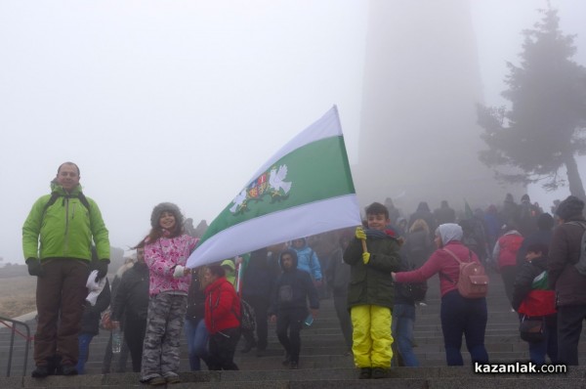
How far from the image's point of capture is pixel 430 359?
8.53 metres

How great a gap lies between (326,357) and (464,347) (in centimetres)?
183

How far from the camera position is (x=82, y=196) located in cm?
677

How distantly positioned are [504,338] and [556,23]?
26.6 meters

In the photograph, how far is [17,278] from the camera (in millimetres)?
22578

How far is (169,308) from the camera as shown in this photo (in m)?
6.14

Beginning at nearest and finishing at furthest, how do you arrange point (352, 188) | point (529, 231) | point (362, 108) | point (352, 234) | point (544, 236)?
point (352, 188) → point (544, 236) → point (352, 234) → point (529, 231) → point (362, 108)

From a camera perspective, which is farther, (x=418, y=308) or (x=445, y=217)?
(x=445, y=217)

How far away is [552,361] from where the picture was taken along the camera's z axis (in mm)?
6723

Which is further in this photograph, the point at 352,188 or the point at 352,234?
the point at 352,234

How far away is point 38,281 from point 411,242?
771 centimetres

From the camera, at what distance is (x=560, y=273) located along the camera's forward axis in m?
6.24

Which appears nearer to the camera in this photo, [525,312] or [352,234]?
[525,312]

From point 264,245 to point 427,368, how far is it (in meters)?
1.66

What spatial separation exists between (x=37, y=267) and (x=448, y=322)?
3.75 m

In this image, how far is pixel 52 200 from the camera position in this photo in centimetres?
661

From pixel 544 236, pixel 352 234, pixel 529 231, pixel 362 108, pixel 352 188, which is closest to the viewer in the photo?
pixel 352 188

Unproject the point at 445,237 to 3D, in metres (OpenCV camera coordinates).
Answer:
(1.48, 0.42, 6.69)

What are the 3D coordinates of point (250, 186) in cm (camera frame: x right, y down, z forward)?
(-38, -7, 622)

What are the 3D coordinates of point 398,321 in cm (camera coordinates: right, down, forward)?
(111, 132, 723)

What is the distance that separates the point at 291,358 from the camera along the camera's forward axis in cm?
832

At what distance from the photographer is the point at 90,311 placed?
7.94 m

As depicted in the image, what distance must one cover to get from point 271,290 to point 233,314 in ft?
8.03
